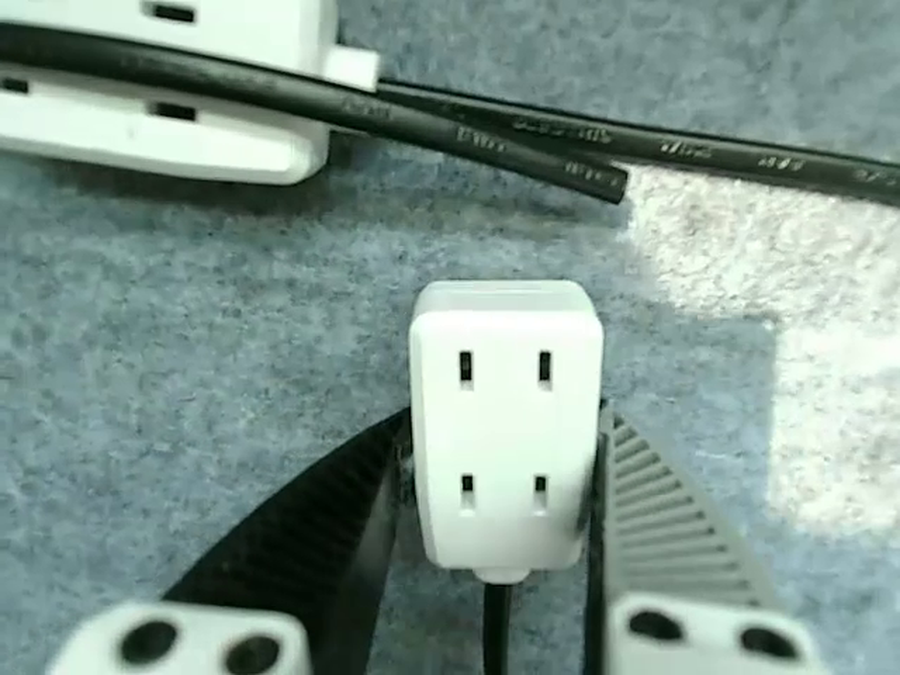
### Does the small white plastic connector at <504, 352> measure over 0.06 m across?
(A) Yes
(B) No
(B)

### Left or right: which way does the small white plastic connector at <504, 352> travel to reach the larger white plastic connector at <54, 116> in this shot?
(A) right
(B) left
(B)

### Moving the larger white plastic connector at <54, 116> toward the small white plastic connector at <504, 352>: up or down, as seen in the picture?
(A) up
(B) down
(B)

